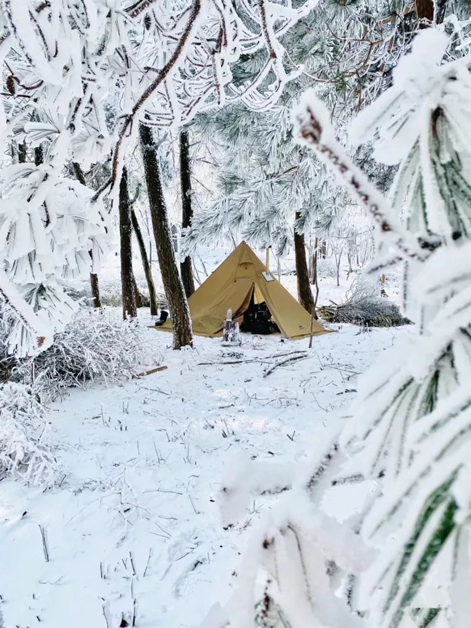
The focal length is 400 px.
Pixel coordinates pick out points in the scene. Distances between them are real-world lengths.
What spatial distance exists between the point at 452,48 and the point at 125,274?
6.33 m

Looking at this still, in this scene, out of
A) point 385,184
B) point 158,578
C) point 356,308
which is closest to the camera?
point 158,578

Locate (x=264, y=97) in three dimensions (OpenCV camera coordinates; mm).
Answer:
(139, -1058, 1947)

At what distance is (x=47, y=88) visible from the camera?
1.23 m

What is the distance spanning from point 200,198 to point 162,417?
9012 mm

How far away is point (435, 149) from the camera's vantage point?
385mm

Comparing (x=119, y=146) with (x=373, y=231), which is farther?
(x=119, y=146)

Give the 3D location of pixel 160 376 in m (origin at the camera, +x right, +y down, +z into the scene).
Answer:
(-0.92, 0.77, 4.89)

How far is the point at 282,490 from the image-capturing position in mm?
535

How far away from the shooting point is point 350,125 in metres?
0.37

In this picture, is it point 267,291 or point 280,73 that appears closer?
point 280,73

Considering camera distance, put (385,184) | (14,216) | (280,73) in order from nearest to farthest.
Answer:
(14,216) → (280,73) → (385,184)

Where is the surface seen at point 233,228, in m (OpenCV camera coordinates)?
(-0.04, -1.41, 6.55)

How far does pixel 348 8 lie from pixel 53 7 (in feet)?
12.2

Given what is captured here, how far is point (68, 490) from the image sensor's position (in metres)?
2.50

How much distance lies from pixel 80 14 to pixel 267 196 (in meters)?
4.98

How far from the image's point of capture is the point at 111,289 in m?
14.3

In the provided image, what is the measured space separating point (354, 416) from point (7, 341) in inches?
50.2

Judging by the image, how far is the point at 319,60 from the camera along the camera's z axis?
455 cm

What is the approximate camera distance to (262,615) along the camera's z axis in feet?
1.54

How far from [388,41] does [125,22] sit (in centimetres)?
263

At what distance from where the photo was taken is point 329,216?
744cm
